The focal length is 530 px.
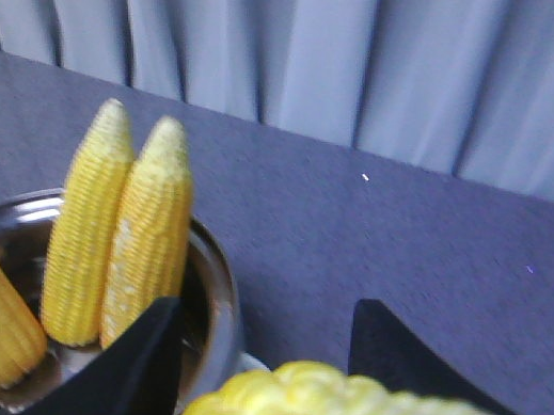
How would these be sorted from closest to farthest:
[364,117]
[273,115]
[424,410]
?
[424,410], [364,117], [273,115]

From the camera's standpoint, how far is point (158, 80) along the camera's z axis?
720 mm

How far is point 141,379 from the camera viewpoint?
8.3 centimetres

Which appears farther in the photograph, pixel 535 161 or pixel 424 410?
pixel 535 161

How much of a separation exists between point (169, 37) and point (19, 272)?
0.387 m

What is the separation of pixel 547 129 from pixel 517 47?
0.096 meters

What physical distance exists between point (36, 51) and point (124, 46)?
6.53 inches

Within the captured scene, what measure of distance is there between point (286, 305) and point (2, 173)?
1.265 ft

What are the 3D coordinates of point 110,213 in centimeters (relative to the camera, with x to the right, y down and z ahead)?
(-10.9, 0.4, 34.7)

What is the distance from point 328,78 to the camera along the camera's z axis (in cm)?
60.5

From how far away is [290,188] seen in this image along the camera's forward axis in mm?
626

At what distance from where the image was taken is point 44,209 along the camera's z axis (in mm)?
389

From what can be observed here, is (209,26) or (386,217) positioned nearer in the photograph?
(386,217)

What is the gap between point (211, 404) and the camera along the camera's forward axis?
0.085 meters

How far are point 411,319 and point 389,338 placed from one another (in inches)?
16.37

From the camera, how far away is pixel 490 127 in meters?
0.580

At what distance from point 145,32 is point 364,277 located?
41.6cm

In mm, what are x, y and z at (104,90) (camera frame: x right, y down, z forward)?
(-254, -174, 780)

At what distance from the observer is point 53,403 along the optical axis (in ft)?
0.243

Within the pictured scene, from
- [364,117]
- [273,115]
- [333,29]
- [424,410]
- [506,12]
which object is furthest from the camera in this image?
[273,115]

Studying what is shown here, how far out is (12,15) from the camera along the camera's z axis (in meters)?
0.764

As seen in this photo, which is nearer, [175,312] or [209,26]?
[175,312]

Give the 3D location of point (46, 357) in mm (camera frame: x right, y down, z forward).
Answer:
(-159, 104, 366)
